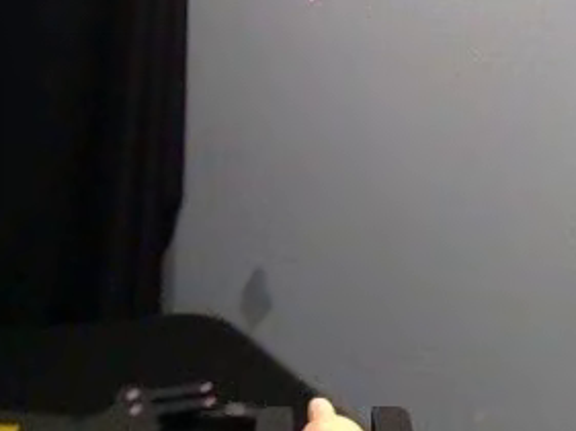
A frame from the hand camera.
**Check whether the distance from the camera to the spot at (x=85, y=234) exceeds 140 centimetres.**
no

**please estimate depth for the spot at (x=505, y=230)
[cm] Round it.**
58 centimetres

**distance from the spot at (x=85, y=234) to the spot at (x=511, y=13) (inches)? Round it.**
25 inches

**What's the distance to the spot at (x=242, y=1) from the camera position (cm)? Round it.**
88 centimetres

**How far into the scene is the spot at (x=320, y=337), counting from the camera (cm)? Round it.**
79 centimetres

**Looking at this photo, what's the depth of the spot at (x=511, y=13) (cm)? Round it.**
56 centimetres

